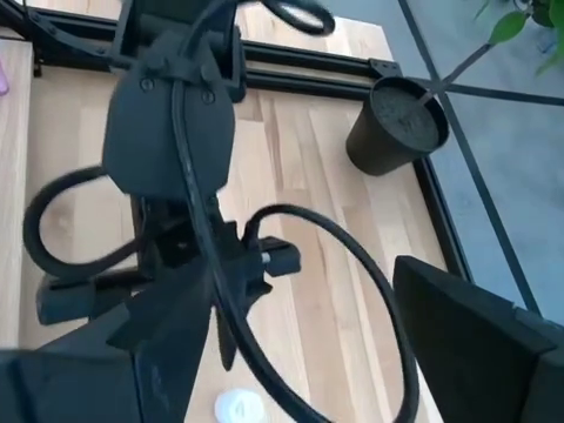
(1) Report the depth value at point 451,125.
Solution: 216.7 centimetres.
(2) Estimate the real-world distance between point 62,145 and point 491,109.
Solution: 255.9 centimetres.
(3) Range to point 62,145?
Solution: 42.4 centimetres.
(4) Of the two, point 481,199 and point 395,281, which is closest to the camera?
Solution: Point 395,281.
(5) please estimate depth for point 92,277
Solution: 22.9 centimetres.
